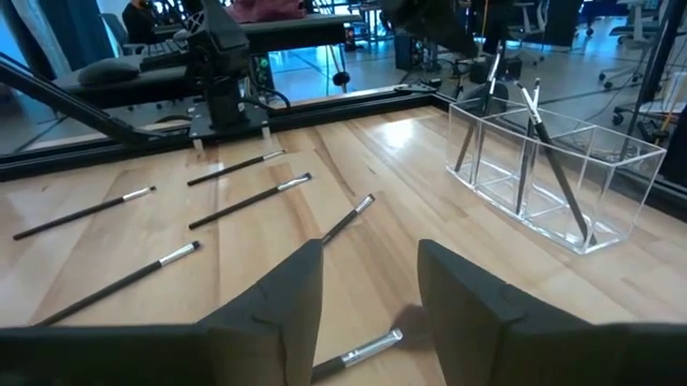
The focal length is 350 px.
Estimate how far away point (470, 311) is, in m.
0.07
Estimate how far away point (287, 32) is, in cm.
84.8
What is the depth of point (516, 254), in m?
0.28
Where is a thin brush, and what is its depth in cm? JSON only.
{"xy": [409, 337], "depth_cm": 22.0}
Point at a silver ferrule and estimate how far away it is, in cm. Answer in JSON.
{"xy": [368, 350], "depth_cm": 21.3}
